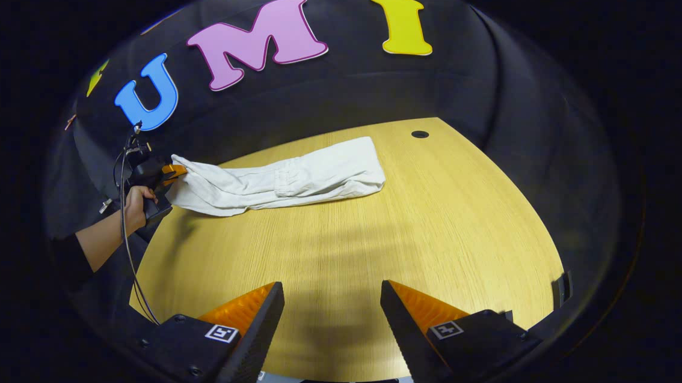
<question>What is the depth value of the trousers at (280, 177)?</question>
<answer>That's 18.3 in.</answer>
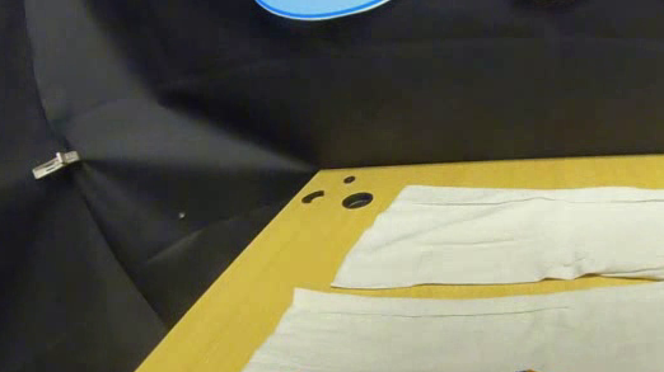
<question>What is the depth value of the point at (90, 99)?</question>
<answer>That's 28.6 in.</answer>
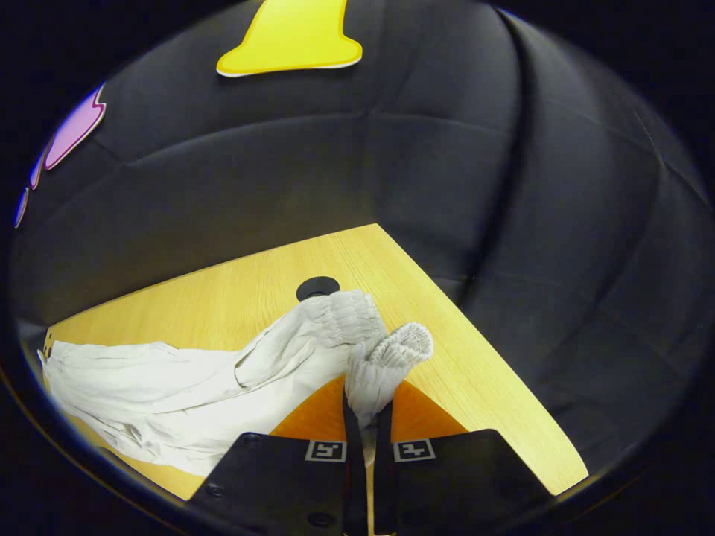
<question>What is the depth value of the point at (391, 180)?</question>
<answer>That's 13.7 in.</answer>
